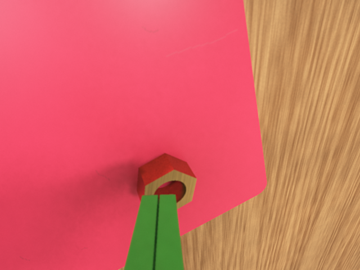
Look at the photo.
1. Need depth of the nut at (163, 174) from the camera.
A. 5 inches B. 3 inches
A. 5 inches
2. Looking at this photo, what's the depth of point (289, 5)?
A. 2 inches B. 3 inches C. 1 inch D. 5 inches
D. 5 inches
3. Distance from camera to point (328, 97): does it exceed 3.9 inches?
A. No B. Yes
B. Yes
4. Camera-to-point (209, 100) range?
A. 2 inches B. 5 inches C. 8 inches D. 3 inches
B. 5 inches
5. Work out how far point (118, 147) is from the camera's viewpoint. Roughly is fine.
5 inches.
6. What distance is point (220, 66) from the camera at? Roughly is fine.
5 inches.
7. how far apart point (190, 143) and the nut at (163, 174)
A. 9 inches B. 1 inch C. 4 inches D. 2 inches
B. 1 inch
8. Point (227, 223): how much farther than point (190, 143)?
A. 2 inches B. 1 inch C. 3 inches
A. 2 inches
